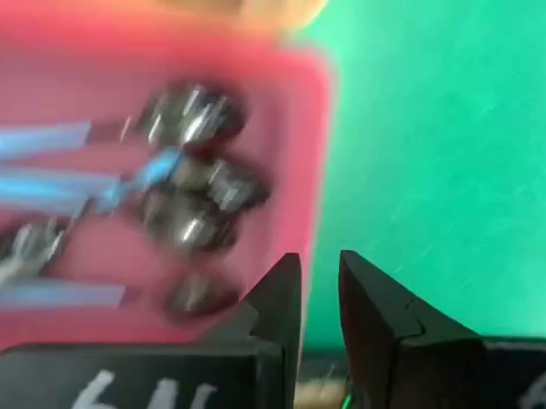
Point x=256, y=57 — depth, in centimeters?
Around 23.3 centimeters.

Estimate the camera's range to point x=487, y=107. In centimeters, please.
Maybe 27.1 centimeters.

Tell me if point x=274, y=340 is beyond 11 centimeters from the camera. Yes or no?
No

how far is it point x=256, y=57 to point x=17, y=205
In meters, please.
About 0.169 meters, straight-line.

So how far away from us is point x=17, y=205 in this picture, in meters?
0.220 meters from the camera.

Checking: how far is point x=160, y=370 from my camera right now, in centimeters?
Roughly 3.5 centimeters.

